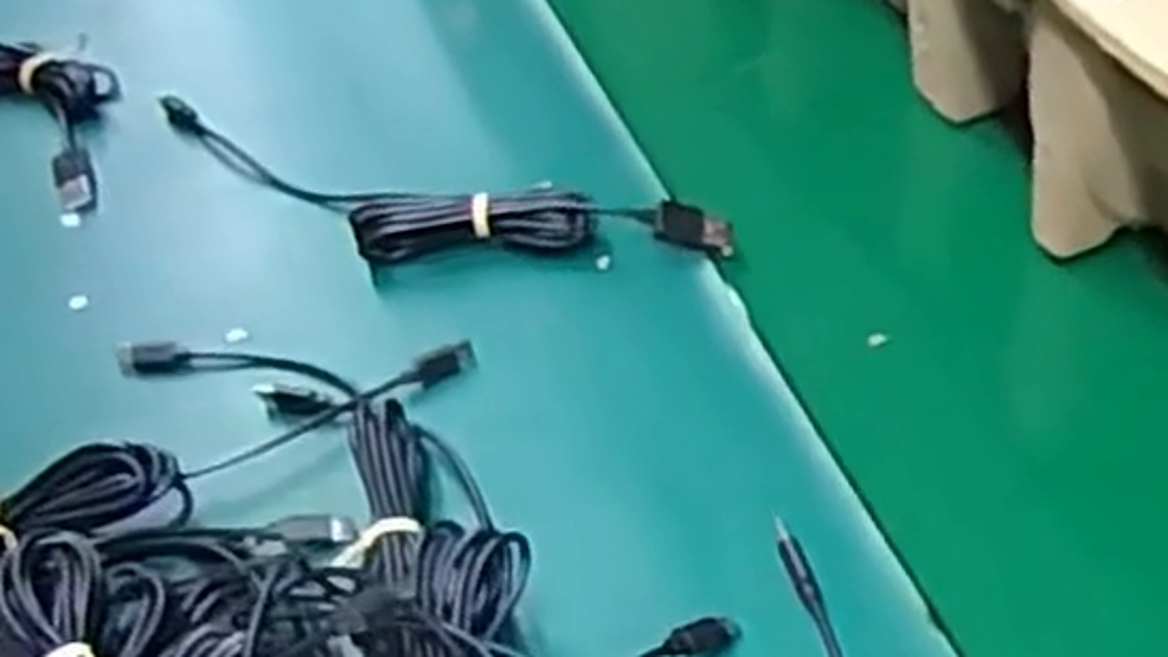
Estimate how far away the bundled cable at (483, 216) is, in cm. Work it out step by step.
Edge pixels: (166, 120), (734, 240)
Physical span ≈ 22.4 cm
Span in pixels = √((734 − 166)² + (240 − 120)²) = 581 px
Focal length ≈ 1530 px
Distance = focal length × physical span / span in pixels = 1530 × 22.4 / 581 = 59.0 cm
